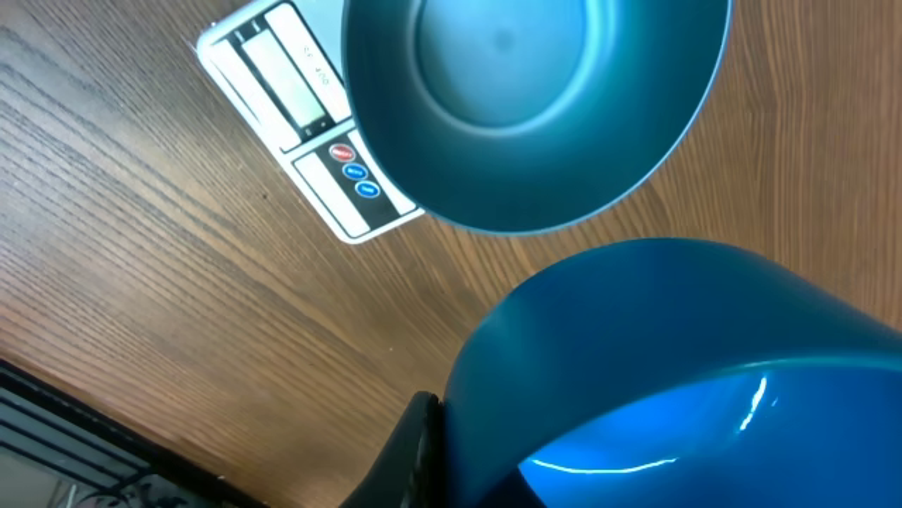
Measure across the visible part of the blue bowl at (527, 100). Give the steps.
True size ≈ 15.8 cm
Opposite edges: (355, 117), (695, 117)
Size in pixels = 695 - 355 = 340 px
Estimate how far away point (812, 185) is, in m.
0.398
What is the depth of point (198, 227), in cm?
30.7
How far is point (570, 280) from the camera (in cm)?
8.3
